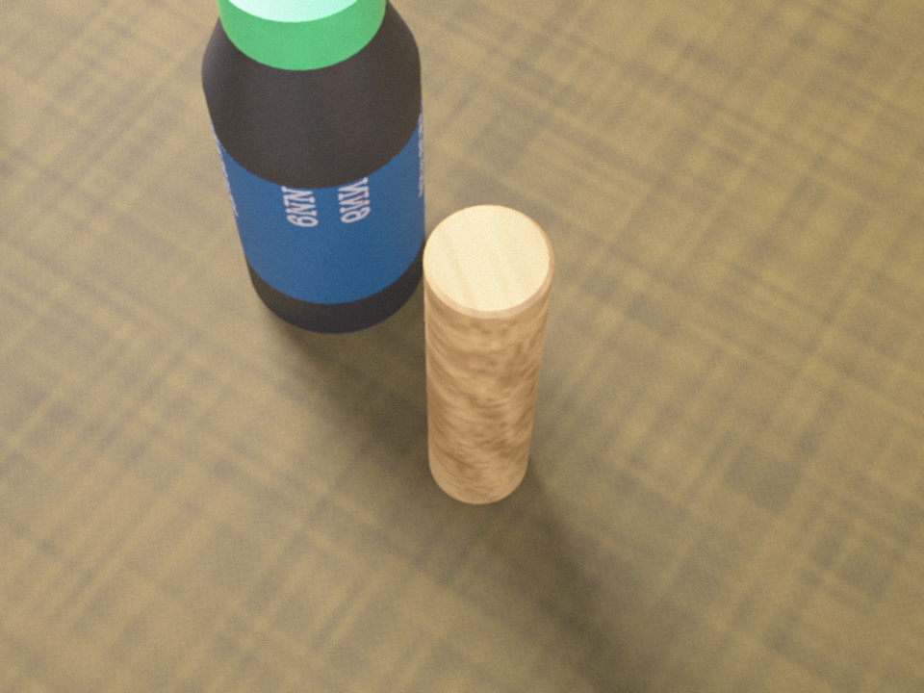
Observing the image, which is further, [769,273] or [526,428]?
[769,273]

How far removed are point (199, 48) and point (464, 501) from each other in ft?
0.460

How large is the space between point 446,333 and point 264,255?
0.076m

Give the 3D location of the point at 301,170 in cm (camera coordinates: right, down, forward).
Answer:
(-3.0, -3.3, 26.9)

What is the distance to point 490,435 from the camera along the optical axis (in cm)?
27.6

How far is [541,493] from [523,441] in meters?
0.027

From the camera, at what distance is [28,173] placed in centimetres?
34.8

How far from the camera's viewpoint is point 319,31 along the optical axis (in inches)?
9.55

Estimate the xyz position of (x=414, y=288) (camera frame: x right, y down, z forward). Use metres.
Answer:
(-0.011, -0.014, 0.332)

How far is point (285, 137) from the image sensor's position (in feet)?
0.860

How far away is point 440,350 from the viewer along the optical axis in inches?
9.88

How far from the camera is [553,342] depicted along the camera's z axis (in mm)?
329

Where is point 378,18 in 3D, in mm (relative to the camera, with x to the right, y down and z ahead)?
(-15, -58, 253)

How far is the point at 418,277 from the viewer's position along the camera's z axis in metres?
0.332

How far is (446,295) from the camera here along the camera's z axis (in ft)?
0.766

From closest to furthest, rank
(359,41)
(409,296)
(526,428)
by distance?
(359,41)
(526,428)
(409,296)

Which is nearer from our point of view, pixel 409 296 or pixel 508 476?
pixel 508 476

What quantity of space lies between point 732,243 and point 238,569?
138 mm

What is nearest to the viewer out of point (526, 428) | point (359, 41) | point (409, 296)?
point (359, 41)

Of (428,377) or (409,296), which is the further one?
(409,296)

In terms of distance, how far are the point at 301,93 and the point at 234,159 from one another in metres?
0.027

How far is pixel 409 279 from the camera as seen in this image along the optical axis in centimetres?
32.6

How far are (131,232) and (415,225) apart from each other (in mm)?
75
